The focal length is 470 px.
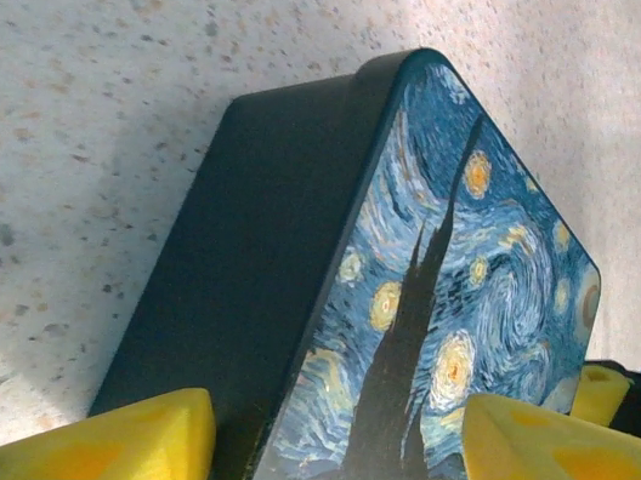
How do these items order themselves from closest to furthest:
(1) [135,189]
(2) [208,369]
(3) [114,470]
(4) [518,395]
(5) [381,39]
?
(3) [114,470]
(2) [208,369]
(1) [135,189]
(4) [518,395]
(5) [381,39]

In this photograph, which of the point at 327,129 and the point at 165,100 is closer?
the point at 327,129

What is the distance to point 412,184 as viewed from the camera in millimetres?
107

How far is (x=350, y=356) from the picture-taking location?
10.0 cm

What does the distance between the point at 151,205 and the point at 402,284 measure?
3.19 inches

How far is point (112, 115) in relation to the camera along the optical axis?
0.437 ft

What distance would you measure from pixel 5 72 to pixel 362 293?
101 mm

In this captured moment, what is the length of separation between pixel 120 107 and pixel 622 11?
0.461 meters

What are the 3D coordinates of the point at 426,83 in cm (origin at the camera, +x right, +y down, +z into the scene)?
(2.4, -3.6, 10.7)

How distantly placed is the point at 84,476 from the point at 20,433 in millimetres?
81

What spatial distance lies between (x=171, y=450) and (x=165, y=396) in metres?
0.015

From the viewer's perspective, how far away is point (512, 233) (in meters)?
0.144

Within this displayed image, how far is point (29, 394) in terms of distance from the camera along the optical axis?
0.127 m

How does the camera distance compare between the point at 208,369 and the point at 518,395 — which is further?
the point at 518,395

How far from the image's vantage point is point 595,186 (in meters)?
0.415

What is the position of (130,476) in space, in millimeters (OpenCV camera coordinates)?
(-25, 31, 61)

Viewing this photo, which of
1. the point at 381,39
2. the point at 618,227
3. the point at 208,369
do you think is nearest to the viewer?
the point at 208,369

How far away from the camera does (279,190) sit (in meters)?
0.114

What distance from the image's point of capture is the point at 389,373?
10.9 centimetres

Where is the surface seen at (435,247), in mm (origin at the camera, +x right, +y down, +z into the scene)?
(28, 2, 116)

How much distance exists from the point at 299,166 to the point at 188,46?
2.54 inches

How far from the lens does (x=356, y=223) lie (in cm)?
9.7

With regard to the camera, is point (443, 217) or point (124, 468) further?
point (443, 217)
